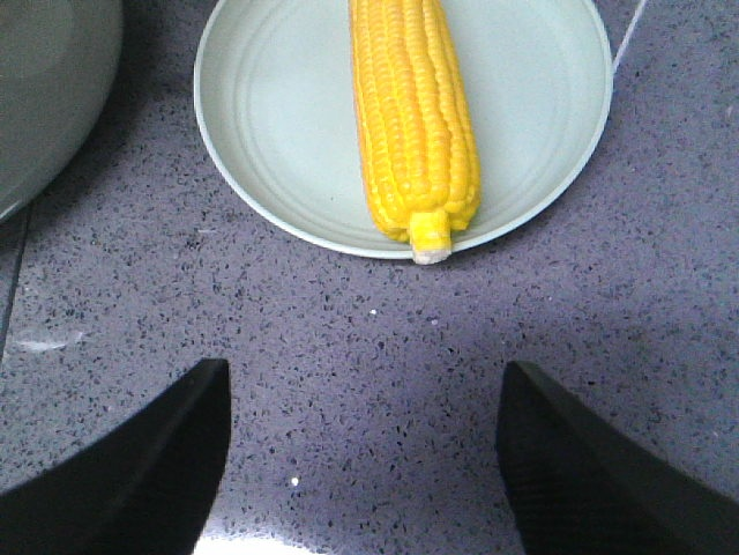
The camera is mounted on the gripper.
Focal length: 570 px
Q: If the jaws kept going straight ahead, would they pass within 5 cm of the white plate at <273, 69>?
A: no
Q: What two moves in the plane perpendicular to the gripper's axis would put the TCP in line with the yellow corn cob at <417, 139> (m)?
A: right by 0.019 m, up by 0.035 m
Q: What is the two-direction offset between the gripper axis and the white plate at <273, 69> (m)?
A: left by 0.048 m, up by 0.056 m
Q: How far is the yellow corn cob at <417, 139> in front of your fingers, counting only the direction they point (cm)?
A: 12.2 cm
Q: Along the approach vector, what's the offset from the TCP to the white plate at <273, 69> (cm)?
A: 20.8 cm
